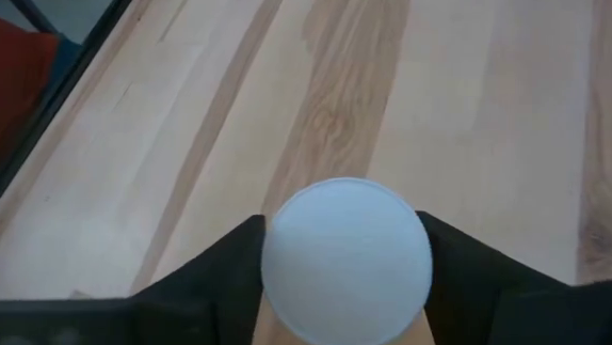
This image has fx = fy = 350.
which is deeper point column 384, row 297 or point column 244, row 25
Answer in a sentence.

Comparing point column 244, row 25 and point column 384, row 297, the more distant object is point column 244, row 25.

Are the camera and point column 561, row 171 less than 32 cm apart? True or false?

True

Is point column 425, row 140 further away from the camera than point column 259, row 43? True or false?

False

